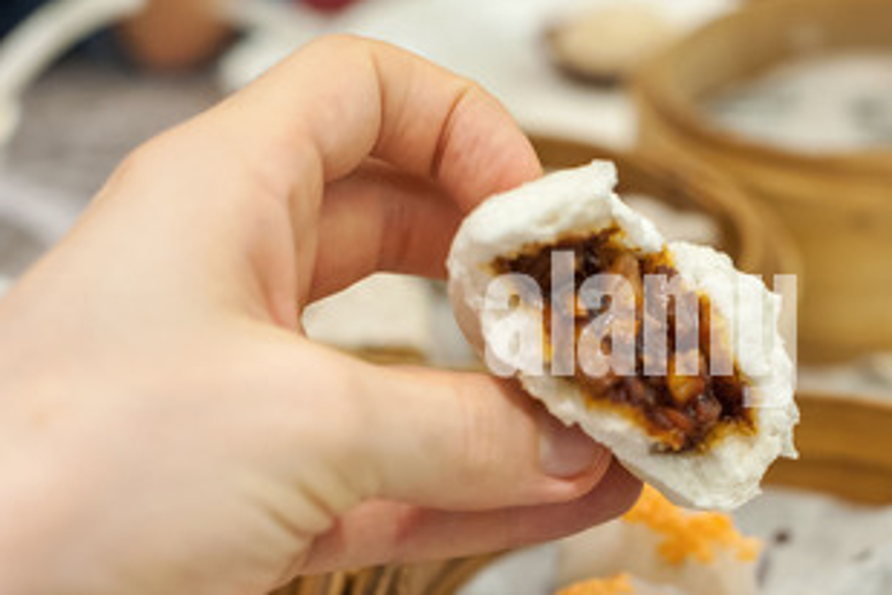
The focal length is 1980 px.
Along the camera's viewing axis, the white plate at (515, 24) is thirty-three inches out.
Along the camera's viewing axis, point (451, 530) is thirteen inches out.
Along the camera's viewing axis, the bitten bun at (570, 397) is twelve inches out.
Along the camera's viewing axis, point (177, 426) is eleven inches out.
